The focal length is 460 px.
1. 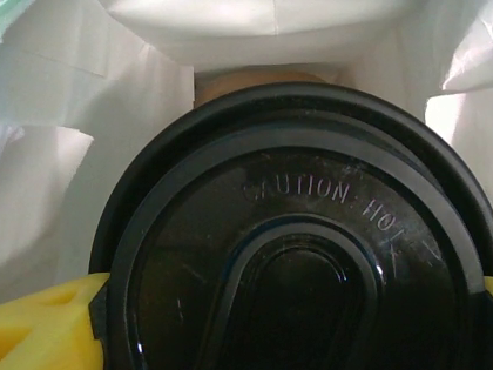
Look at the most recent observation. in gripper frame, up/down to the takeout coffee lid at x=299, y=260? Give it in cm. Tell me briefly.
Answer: Move 1.4 cm up.
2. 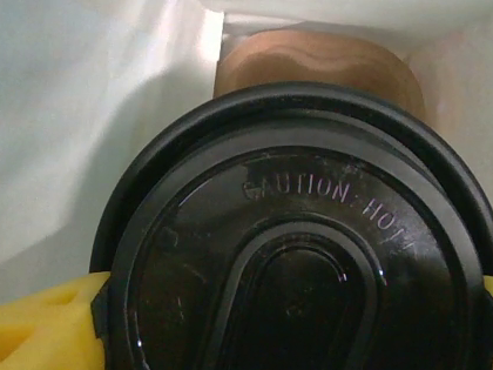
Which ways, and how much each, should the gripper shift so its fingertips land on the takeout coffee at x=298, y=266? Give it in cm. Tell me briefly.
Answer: 0.1 cm right, 1.3 cm up and 0.3 cm back in the hand's frame.
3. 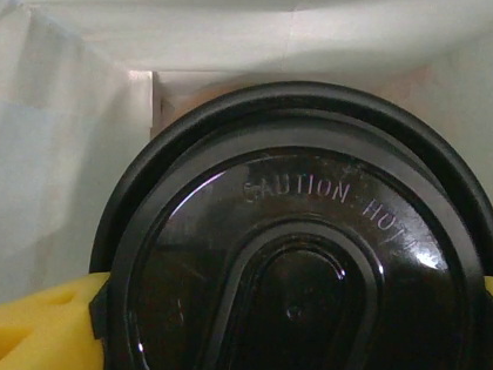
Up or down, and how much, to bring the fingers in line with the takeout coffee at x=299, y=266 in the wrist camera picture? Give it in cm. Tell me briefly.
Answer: Go 1.3 cm up.
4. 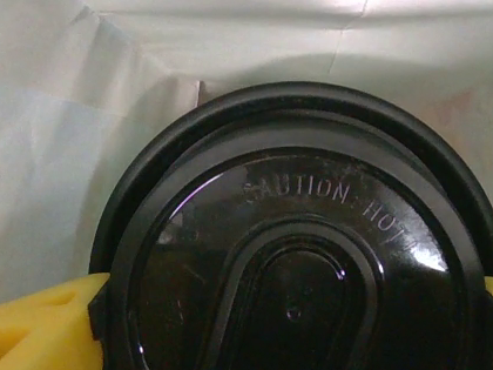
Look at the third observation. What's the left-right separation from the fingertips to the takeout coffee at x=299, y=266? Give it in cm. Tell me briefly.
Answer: Around 0.1 cm right.
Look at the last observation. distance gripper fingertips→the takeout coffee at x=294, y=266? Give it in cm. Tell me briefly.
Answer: Something like 1.5 cm.
